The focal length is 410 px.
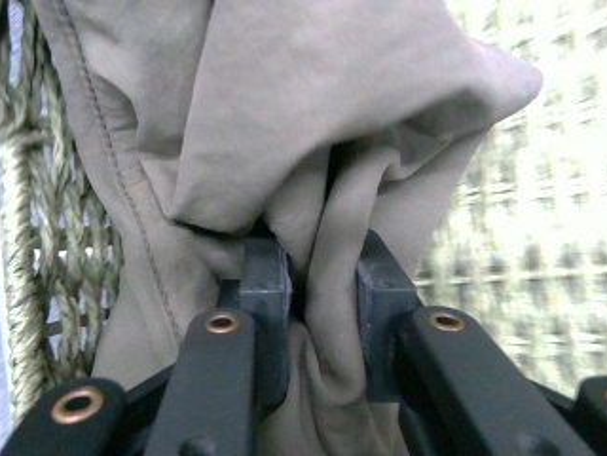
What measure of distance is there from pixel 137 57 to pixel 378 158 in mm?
59

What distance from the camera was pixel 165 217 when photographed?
10.6 centimetres

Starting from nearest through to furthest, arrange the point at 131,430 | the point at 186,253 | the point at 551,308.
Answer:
the point at 131,430
the point at 186,253
the point at 551,308

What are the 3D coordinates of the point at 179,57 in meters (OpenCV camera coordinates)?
(-0.027, -0.037, 0.089)

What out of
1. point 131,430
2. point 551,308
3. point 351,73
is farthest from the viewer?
point 551,308

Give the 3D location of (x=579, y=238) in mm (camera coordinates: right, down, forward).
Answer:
(85, 3, 133)

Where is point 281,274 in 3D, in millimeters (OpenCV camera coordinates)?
(-5, 10, 84)

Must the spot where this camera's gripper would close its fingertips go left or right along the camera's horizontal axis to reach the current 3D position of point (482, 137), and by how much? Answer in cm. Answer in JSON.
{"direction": "right", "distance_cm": 4.3}

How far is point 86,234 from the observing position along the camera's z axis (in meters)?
0.119

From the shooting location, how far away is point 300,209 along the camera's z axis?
0.092 metres

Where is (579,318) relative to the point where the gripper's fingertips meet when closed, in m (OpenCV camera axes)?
(0.084, 0.020, 0.019)

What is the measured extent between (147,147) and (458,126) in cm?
7.6

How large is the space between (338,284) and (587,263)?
0.091m

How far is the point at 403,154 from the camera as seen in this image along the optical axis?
4.07 inches

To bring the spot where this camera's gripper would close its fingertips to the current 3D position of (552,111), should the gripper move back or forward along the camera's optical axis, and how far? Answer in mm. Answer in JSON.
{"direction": "forward", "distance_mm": 21}

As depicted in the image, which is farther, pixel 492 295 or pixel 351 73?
pixel 492 295

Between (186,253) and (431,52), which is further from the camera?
(186,253)

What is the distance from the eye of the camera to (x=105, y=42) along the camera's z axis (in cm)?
8.9

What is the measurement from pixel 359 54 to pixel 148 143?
0.056m

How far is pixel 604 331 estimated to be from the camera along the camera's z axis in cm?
13.2

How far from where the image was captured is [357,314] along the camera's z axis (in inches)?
3.48

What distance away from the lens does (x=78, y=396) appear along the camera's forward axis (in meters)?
0.057

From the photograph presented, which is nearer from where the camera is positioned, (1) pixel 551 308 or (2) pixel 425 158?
(2) pixel 425 158

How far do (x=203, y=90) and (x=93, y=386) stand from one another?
6.0 cm

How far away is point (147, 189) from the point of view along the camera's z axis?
0.353 feet

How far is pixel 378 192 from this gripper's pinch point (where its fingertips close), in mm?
25
